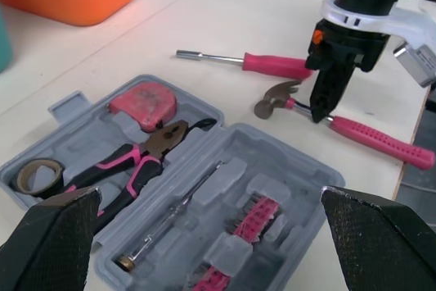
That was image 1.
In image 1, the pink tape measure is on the left.
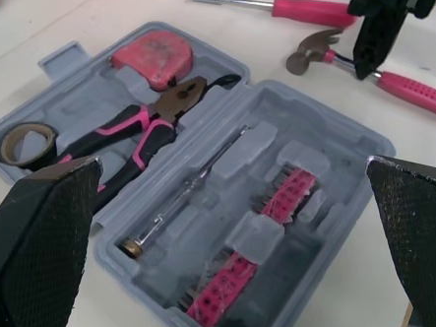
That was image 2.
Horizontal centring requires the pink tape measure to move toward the right.
